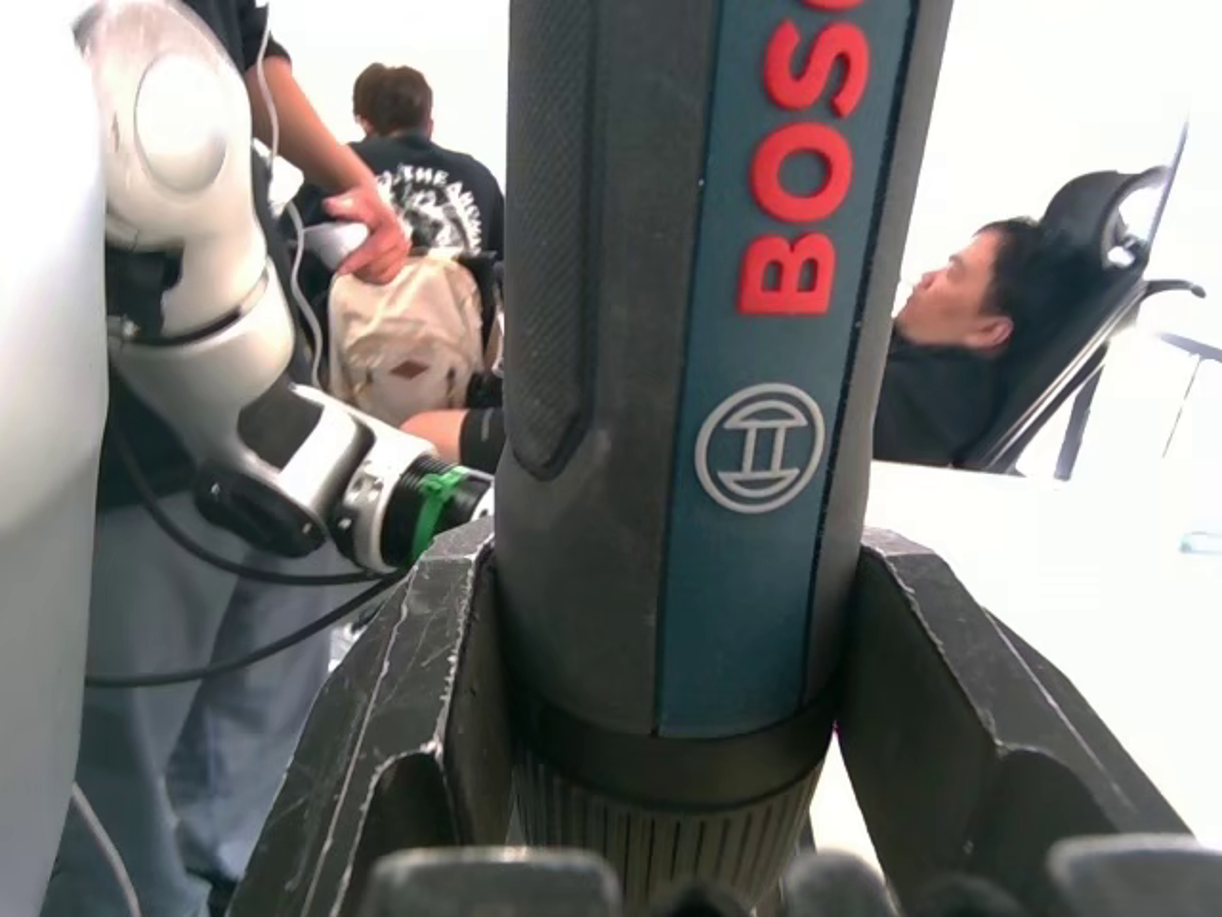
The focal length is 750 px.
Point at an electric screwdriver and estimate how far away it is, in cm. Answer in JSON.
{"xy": [715, 157], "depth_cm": 5.5}
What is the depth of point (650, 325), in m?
0.06
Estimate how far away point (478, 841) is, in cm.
6.3
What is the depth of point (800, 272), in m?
0.06
